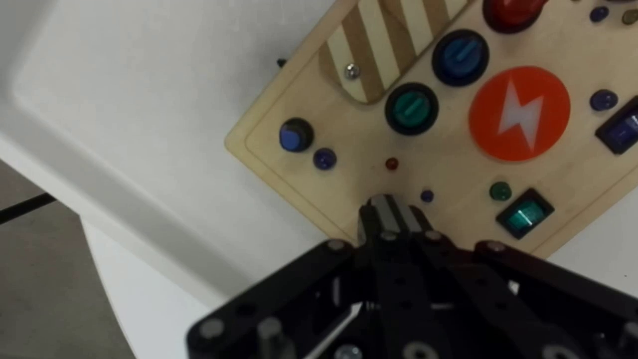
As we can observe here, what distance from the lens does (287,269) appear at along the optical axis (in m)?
0.11

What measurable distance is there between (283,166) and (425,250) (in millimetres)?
77

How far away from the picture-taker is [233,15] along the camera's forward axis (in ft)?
0.60

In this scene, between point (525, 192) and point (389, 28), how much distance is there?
93mm

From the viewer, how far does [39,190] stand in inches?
43.01

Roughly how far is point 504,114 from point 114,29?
19.5 cm

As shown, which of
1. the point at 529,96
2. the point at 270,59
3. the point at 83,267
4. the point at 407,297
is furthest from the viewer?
the point at 83,267

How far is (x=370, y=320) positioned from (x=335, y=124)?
93 millimetres

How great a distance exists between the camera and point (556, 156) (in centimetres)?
15.7

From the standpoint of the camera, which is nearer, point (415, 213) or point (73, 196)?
point (415, 213)

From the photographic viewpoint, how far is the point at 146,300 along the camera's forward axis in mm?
240

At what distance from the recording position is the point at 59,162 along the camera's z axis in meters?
0.20

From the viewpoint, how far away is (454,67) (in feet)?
0.48

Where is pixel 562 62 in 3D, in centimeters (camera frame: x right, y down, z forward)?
(9.8, -4.8, 14.8)

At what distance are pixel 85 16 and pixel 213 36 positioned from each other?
6.9 centimetres

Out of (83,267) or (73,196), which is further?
(83,267)

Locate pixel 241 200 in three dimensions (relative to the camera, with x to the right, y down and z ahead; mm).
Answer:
(-45, 12, 212)

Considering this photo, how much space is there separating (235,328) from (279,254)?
13.4cm

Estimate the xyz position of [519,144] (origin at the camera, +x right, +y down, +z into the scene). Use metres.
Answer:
(0.085, -0.015, 0.156)

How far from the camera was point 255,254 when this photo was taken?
0.725 ft

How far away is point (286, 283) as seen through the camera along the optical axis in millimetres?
102

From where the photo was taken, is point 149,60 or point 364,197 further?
point 149,60

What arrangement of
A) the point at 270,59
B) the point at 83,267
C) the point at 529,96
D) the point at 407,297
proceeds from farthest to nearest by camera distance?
the point at 83,267 → the point at 270,59 → the point at 529,96 → the point at 407,297
